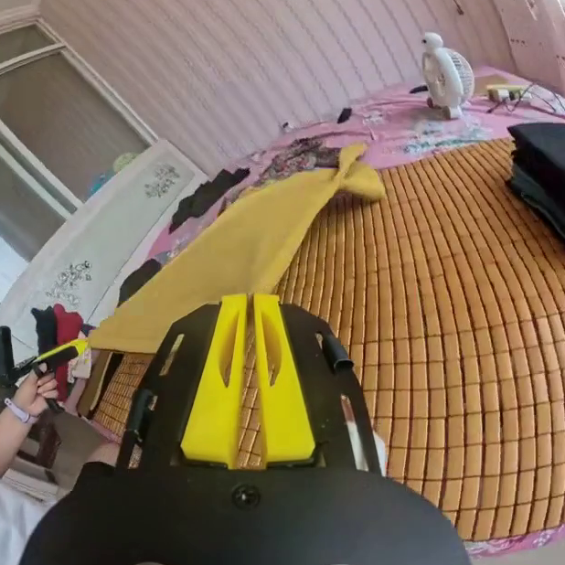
[request] Which has the larger distance to the camera, the spot at (x=143, y=129) or the spot at (x=469, y=330)?
[reply] spot at (x=143, y=129)
[request] Now find how far the spot at (x=469, y=330) is from the spot at (x=320, y=122). Use centimetres. Number only.
[reply] 137.9
[request] Need depth of the spot at (x=320, y=122) from the camera. Use centimetres. Number only.
[reply] 128.5
